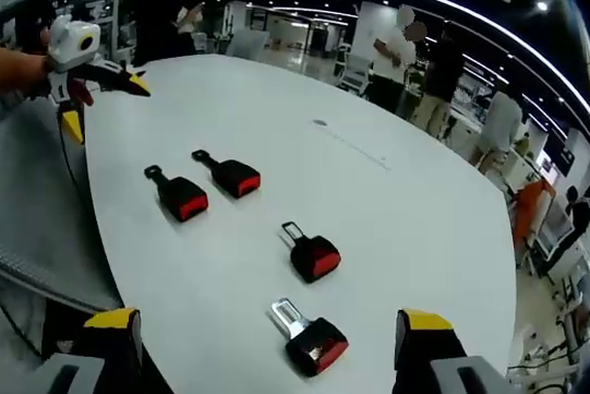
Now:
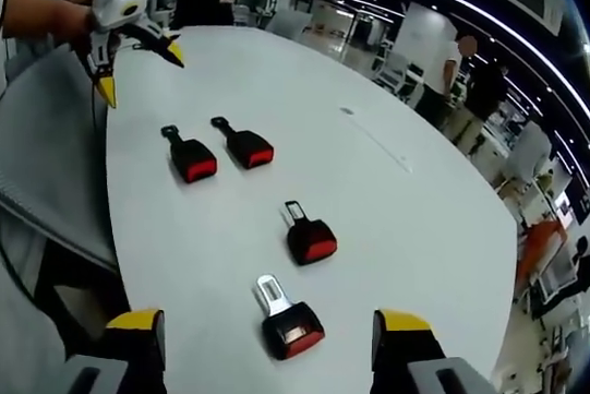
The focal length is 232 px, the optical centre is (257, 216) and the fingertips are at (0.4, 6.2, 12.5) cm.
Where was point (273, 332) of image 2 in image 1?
[298, 352]
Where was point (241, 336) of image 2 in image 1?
[267, 361]
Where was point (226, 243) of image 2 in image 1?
[232, 275]
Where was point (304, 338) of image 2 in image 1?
[330, 351]
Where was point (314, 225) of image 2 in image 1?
[315, 242]
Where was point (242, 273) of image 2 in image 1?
[253, 301]
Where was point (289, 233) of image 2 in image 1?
[292, 253]
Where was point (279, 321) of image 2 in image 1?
[302, 341]
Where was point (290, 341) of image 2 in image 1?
[318, 357]
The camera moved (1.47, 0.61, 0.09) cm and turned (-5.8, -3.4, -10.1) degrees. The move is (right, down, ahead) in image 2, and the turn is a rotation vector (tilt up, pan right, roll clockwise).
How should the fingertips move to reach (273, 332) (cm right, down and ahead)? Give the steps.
In image 1: (298, 352)
Lens distortion: too large to triangulate
Estimated depth ≈ 20.1 cm
Right of the camera ≈ 1.5 cm
Down from the camera ≈ 11.0 cm
Offset = (right, down, depth) - fingertips = (1.5, 11.0, 20.1) - (0.4, 6.2, 12.5) = (1.1, 4.8, 7.6) cm
Is that point where the fingertips would close? no
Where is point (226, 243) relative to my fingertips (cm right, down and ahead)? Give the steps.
In image 1: (232, 275)
Lens distortion: small
Corrected for the turn = (232, 275) rotated by (5.8, 3.4, 10.1) degrees = (238, 246)
Disparity in x = 238 - 226 = 12 px
Pixels from centre = 238 - 257 = -19 px
Depth = (focal length * move right - pixels from centre * move ahead) / disparity = (232 * 1.47 - (-19) * 0.09) / 12 = (341.04 - (-1.71)) / 12 = 342.75 / 12 = 28.6 cm
Right of the camera = (x - centre x) * depth / focal length = (226 - 257) * 28.6 / 232 = -3.8 cm
Down from the camera = (y - centre y) * depth / focal length = (243 - 216) * 28.6 / 232 = 3.3 cm
Offset = (right, down, depth) - fingertips = (-3.8, 3.3, 28.6) - (0.4, 6.2, 12.5) = (-4.2, -2.9, 16.1) cm
Is that point where the fingertips would close? no
